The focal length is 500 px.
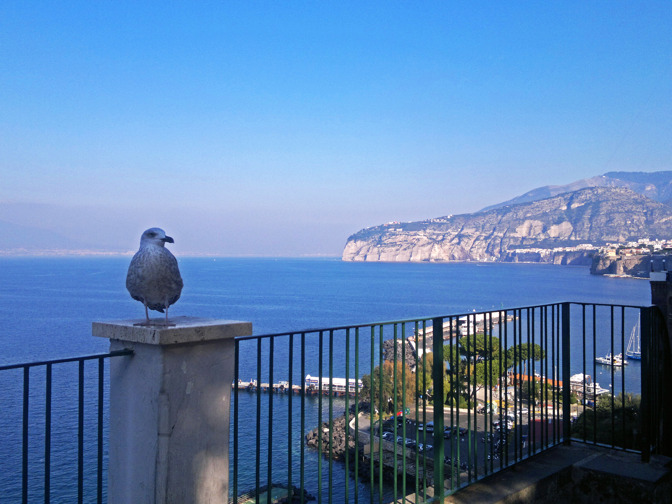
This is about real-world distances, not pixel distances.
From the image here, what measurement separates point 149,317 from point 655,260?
32.3 ft

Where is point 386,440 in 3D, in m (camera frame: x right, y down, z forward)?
(2.71, 10.20, 26.95)

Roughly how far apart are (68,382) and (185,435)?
37.5 meters

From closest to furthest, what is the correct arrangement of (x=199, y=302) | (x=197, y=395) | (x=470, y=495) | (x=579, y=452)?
(x=197, y=395) < (x=470, y=495) < (x=579, y=452) < (x=199, y=302)

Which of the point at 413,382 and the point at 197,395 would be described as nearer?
the point at 197,395

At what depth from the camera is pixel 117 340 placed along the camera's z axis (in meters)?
1.83

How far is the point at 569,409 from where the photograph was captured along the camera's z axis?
12.8 ft

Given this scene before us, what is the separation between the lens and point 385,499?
77.5 feet

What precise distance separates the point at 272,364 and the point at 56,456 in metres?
27.6

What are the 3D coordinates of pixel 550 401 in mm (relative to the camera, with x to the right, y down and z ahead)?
(13645, 9517, 31734)

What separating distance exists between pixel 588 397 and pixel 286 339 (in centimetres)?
2482

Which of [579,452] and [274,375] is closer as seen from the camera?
[579,452]

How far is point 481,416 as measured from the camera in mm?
32969

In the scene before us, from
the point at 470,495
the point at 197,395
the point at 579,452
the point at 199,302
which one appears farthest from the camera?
the point at 199,302

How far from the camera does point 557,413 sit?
11.8 feet

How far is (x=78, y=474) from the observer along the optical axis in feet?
5.32

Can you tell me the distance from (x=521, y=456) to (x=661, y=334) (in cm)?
139

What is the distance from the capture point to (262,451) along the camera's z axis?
2503cm

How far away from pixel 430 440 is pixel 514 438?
114 feet

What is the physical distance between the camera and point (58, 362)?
1.67 metres

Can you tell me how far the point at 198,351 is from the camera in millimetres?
1817

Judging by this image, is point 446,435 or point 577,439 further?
point 446,435

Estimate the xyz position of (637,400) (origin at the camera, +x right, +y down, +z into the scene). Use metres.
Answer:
(8.66, 4.26, 14.34)
